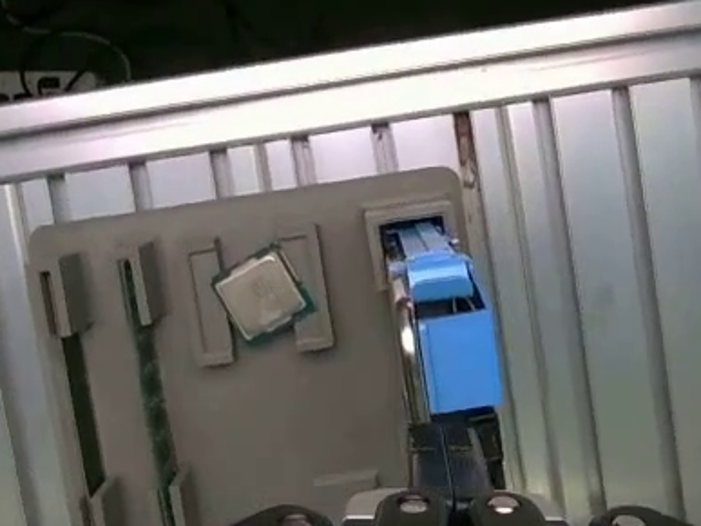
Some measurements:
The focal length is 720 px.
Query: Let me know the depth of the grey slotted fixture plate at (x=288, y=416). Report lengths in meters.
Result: 0.344 m
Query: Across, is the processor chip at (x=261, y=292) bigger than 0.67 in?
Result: yes
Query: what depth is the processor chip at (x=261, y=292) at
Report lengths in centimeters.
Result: 33.0 cm
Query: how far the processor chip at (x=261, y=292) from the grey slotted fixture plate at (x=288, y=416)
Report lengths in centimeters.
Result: 6.4 cm
